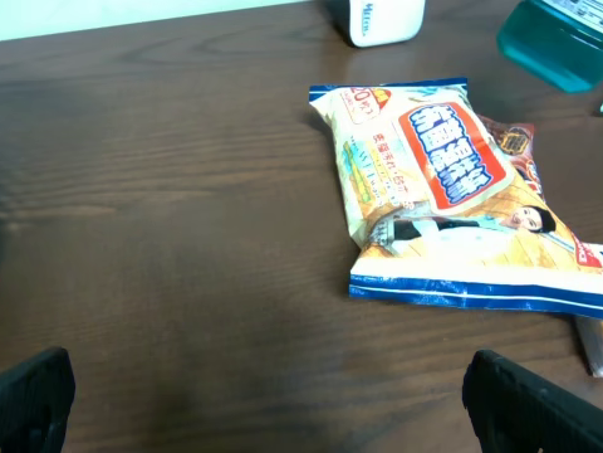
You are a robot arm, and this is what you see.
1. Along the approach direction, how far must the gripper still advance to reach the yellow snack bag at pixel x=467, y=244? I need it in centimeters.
11.3 cm.
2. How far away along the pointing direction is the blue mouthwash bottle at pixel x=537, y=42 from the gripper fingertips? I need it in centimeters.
18.0 cm.
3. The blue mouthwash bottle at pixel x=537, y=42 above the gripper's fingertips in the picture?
Yes.
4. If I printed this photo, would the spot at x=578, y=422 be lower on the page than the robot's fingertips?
Yes.
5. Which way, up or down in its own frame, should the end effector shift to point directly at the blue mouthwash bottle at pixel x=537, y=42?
Up.
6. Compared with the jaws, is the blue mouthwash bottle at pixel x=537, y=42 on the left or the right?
Right.
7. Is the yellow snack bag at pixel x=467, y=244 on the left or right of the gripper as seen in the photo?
Right.
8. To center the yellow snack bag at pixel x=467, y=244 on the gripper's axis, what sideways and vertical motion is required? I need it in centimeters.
Right: 10.4 cm and down: 2.8 cm.
